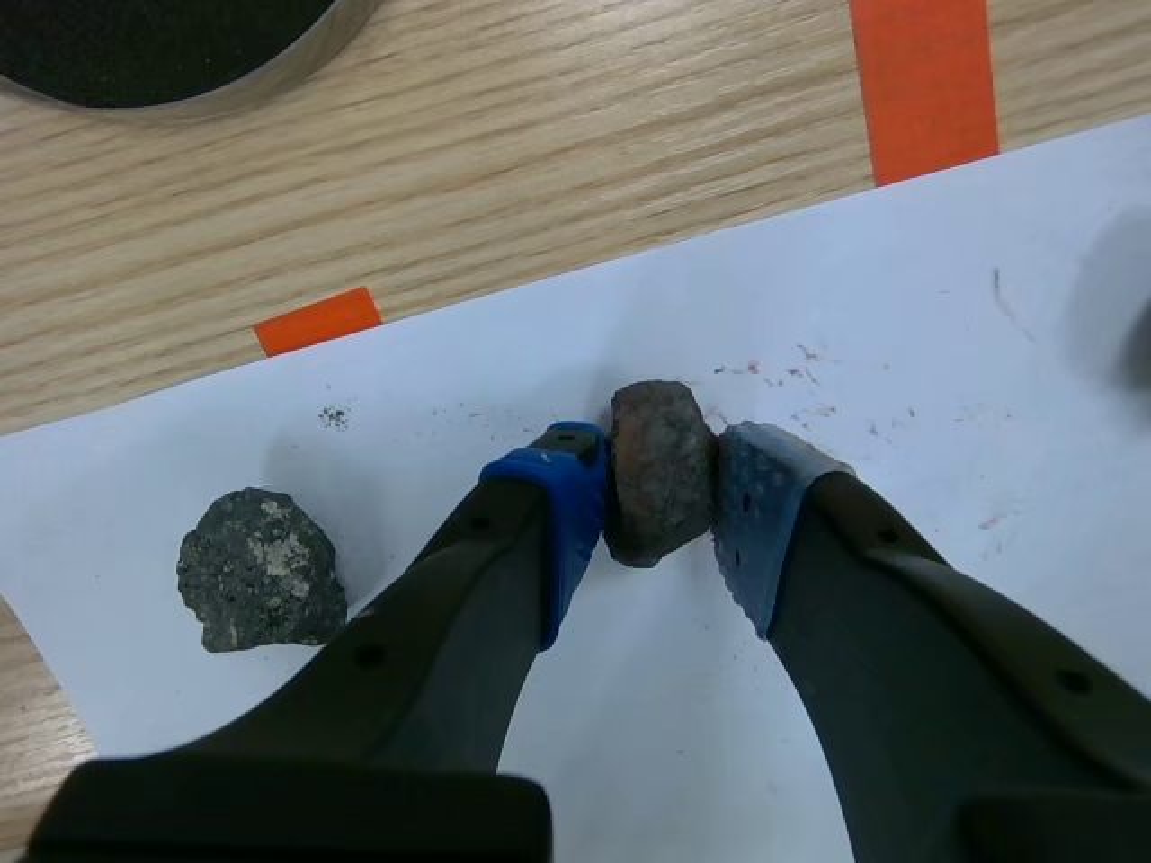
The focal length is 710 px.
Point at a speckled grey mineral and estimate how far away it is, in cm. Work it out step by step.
Position in the image: (261, 569)
Opposite edges: (253, 487), (266, 645)
Apparent size = √((266 − 253)² + (645 − 487)²) = 159 px
Physical size ≈ 2.5 cm
Distance = focal length × physical size / apparent size = 710 × 2.5 / 159 = 11.2 cm
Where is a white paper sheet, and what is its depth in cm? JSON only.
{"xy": [1008, 252], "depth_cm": 11.7}
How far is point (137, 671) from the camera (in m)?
0.13
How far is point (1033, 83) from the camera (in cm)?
10.9
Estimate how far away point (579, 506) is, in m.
0.13
